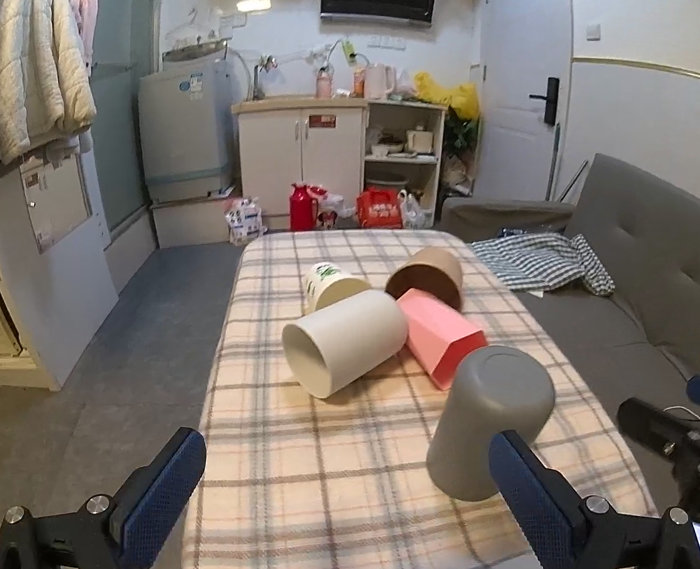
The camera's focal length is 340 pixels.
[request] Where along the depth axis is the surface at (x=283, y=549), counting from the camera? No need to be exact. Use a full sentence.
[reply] The range from the camera to the surface at (x=283, y=549) is 171 millimeters.
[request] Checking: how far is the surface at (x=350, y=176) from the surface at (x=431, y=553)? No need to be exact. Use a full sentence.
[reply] The direct distance between the surface at (x=350, y=176) and the surface at (x=431, y=553) works out to 1975 millimeters.
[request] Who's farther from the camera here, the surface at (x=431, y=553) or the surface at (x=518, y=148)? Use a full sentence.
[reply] From the camera's viewpoint, the farther of the surface at (x=431, y=553) and the surface at (x=518, y=148) is the surface at (x=518, y=148).
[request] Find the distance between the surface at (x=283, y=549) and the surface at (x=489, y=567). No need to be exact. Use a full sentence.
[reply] Taking depth into account, the surface at (x=283, y=549) and the surface at (x=489, y=567) are 141 millimeters apart.
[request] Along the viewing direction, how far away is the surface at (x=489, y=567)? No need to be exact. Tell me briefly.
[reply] The depth of the surface at (x=489, y=567) is 155 millimeters.
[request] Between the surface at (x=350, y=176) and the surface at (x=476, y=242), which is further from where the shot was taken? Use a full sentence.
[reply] Between the surface at (x=350, y=176) and the surface at (x=476, y=242), the one that lies farther from the camera is the surface at (x=350, y=176).
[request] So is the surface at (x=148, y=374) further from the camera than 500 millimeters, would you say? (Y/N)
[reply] Y.
